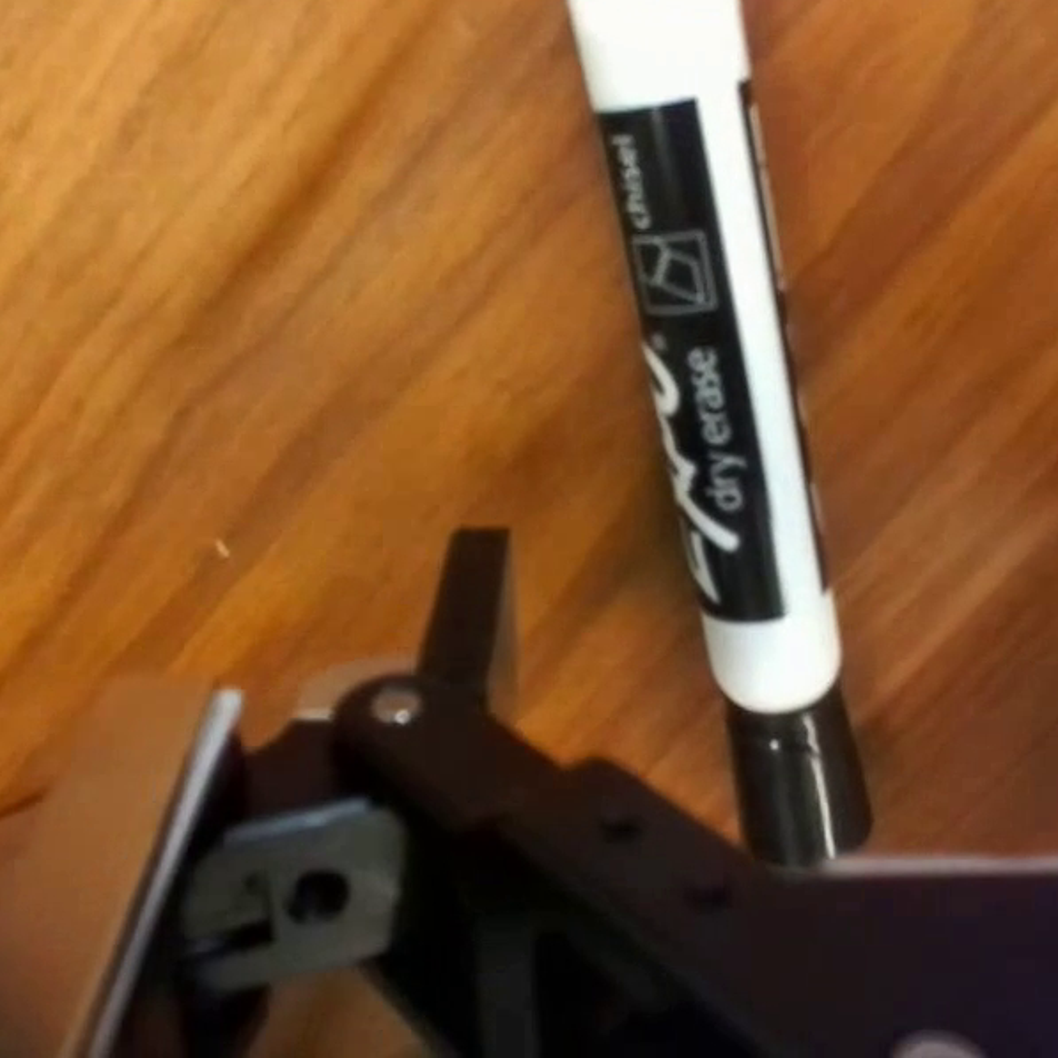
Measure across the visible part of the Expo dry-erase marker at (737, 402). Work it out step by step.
Physical size ≈ 1.7 cm
Edge pixels: (657, 416), (797, 392)
Apparent size = √((797 − 657)² + (416 − 392)²) = 142 px
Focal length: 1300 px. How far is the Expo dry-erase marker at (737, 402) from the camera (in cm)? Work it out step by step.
Distance from the camera = focal length × physical size ÷ apparent size = 1300 × 1.7 ÷ 142 = 15.6 cm
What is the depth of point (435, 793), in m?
0.10
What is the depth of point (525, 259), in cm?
16.2
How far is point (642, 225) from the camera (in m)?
0.15
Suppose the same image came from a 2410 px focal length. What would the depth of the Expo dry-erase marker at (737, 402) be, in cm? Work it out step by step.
Distance from the camera = focal length × physical size ÷ apparent size = 2410 × 1.7 ÷ 142 = 28.9 cm
